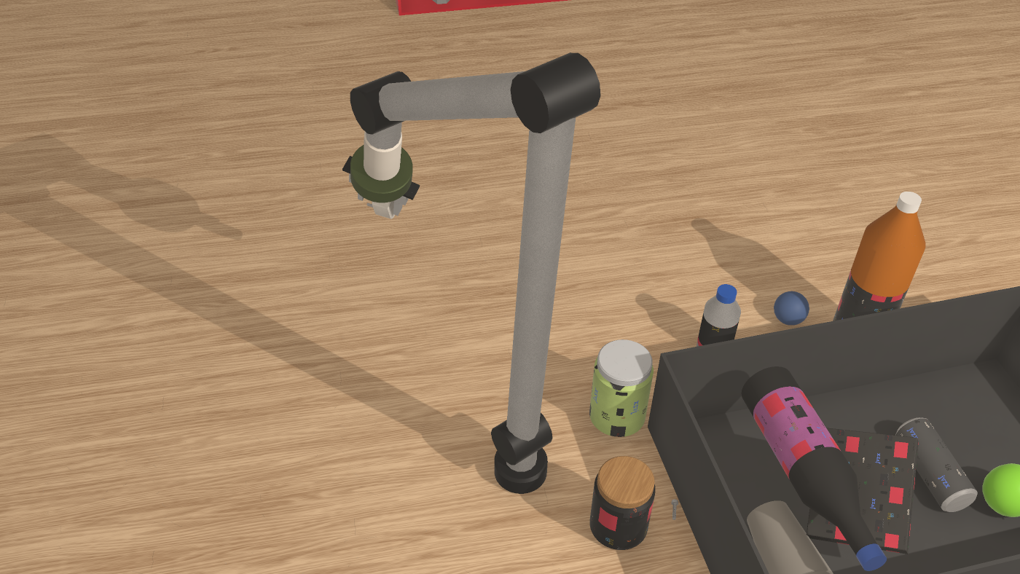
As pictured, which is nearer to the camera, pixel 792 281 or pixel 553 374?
pixel 553 374

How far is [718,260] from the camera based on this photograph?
176.2 centimetres

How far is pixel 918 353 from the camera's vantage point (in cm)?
153.4

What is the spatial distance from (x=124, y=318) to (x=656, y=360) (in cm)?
88.1

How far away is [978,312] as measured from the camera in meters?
1.50

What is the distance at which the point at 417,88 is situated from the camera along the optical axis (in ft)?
3.64

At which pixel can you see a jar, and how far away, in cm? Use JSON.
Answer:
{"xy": [621, 387], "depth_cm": 140.4}

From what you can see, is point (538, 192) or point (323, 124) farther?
point (323, 124)

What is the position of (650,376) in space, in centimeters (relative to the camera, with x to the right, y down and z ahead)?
(20.3, 12.9, 142.0)

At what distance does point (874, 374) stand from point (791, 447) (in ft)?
1.11

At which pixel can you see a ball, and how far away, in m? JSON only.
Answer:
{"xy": [791, 308], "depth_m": 1.614}

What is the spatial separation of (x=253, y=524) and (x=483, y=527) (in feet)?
1.05

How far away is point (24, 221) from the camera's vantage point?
1816 millimetres

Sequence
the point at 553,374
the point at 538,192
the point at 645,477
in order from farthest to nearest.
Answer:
the point at 553,374
the point at 645,477
the point at 538,192

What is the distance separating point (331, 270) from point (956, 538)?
1.07 meters

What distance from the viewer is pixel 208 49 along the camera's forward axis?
2.23 meters

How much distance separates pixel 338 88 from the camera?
6.988 feet

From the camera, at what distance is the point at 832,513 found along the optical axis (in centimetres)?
122.6

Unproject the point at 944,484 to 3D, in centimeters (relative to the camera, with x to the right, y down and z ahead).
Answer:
(60.5, 27.5, 137.7)
